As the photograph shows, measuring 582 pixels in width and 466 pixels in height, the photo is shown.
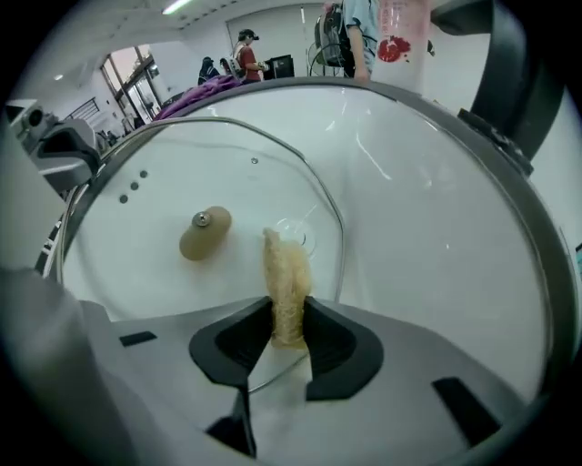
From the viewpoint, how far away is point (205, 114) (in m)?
0.18
